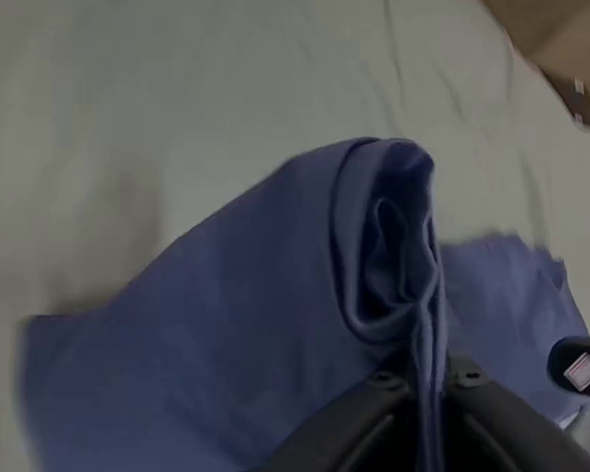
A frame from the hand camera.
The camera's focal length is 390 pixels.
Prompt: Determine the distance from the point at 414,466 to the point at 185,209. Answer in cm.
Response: 21.9 cm

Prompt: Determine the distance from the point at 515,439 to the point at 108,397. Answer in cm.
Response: 18.7 cm

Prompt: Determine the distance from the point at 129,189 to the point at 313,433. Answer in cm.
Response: 22.2 cm

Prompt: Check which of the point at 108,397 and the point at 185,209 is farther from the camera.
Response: the point at 185,209

